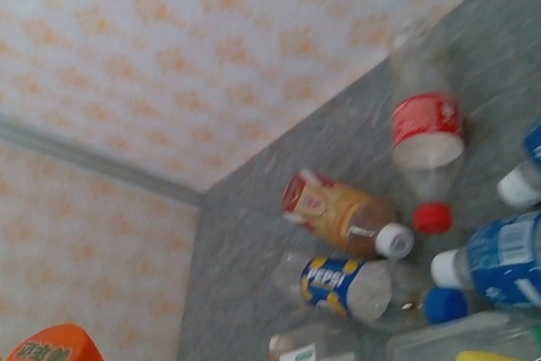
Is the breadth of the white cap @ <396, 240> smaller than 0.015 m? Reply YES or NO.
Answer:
NO.
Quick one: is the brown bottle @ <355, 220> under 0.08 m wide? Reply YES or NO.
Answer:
YES.
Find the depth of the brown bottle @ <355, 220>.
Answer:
Roughly 0.443 m.
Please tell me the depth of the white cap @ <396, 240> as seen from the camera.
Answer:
Roughly 0.415 m.
